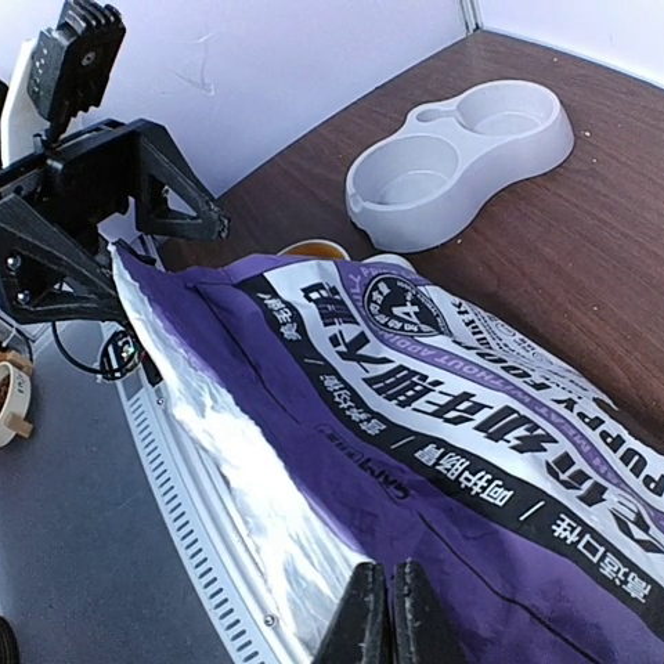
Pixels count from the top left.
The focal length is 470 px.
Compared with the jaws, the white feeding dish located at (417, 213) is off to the right.
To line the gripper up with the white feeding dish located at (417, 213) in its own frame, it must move 0.007 metres up.
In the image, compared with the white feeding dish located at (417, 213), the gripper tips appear lower.
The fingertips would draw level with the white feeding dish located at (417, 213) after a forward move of 0.411 metres.
